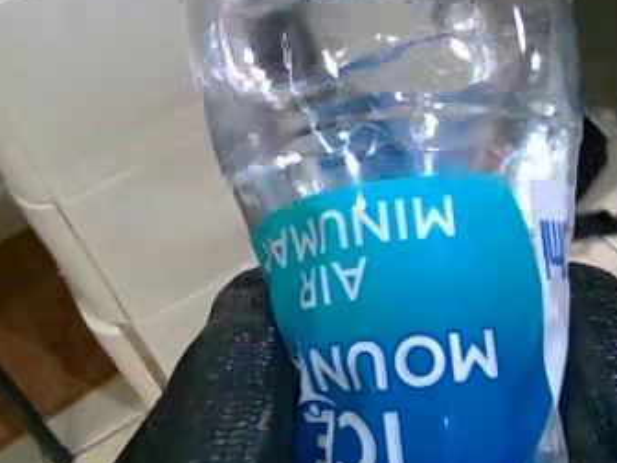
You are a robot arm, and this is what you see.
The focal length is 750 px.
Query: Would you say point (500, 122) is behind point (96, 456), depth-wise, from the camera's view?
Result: no
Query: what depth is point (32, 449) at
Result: 0.912 m
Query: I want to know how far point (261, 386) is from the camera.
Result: 0.066 m
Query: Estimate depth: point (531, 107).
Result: 0.070 m
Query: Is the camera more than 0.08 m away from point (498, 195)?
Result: no
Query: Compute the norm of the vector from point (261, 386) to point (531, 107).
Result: 0.036 m
